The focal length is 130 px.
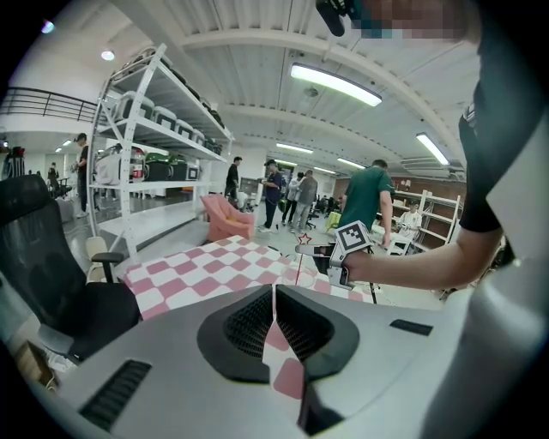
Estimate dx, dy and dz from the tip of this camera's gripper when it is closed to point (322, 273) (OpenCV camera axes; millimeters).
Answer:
(143, 107, 256)

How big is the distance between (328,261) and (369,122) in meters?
3.313

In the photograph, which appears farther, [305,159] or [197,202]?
[305,159]

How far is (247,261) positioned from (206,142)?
6.128 feet

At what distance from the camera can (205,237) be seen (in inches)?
79.88

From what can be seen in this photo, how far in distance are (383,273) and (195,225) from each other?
2.702 metres

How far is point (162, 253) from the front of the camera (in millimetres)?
1306

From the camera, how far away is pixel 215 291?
0.375m

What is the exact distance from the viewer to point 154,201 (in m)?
3.183

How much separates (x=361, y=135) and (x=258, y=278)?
13.072 feet

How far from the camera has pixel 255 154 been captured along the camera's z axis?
5.452 metres

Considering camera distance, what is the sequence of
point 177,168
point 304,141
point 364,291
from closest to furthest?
point 364,291 → point 177,168 → point 304,141

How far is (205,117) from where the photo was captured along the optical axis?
1233mm

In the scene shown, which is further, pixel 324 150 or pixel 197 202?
pixel 324 150

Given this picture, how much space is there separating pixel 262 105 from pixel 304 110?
38.12 inches

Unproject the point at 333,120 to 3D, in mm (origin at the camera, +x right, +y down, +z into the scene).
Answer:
(1390, -2334, 2414)

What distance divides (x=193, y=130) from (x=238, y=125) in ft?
10.428

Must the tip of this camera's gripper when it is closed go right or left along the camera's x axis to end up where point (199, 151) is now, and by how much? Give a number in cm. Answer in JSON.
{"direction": "left", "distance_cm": 95.1}

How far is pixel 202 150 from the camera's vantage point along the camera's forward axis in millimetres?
1359

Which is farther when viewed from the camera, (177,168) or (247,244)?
(177,168)

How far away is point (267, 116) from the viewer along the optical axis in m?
2.585

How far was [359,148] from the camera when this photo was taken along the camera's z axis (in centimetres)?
335.3

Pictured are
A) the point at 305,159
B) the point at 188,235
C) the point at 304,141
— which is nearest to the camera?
the point at 188,235

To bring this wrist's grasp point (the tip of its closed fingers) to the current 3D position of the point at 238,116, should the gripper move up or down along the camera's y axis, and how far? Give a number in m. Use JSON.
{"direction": "up", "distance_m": 2.897}

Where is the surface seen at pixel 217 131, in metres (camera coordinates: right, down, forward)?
(-0.899, -1.438, 1.754)

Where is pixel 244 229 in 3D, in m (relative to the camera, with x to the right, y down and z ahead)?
(-0.342, 0.105, 1.537)

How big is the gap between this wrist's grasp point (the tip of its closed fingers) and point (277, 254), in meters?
0.583
